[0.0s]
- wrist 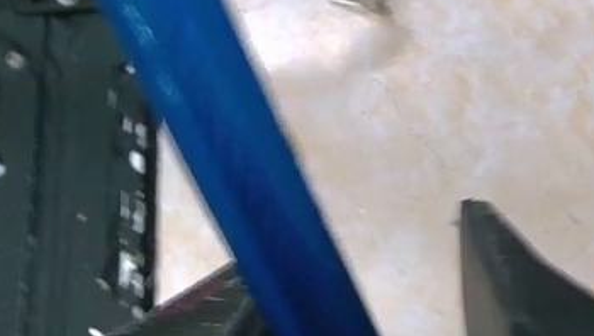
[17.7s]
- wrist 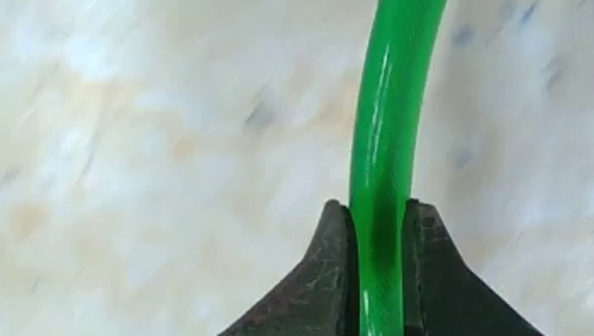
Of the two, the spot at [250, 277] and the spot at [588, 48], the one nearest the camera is the spot at [588, 48].
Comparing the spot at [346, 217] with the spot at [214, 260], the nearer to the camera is the spot at [346, 217].
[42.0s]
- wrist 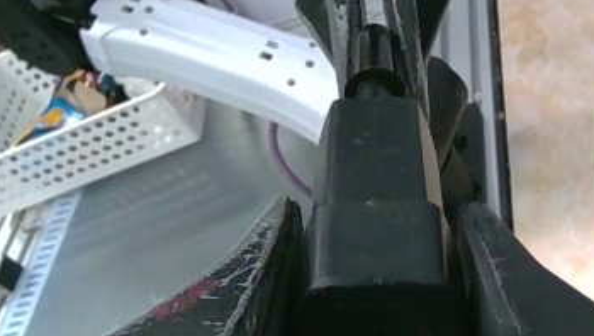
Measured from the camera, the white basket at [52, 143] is 78.9 centimetres away.
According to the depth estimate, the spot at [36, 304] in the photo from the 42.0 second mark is 76.1 centimetres from the camera.
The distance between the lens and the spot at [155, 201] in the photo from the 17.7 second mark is 23.5 centimetres.
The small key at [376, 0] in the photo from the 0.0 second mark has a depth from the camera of 44.1 centimetres.
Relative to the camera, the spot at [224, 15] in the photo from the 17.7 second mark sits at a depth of 21.2 centimetres.
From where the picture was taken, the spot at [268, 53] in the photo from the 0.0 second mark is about 44.5 centimetres away.
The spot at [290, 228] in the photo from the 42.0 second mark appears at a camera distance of 12.8 centimetres.
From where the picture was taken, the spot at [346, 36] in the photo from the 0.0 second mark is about 43.9 centimetres away.
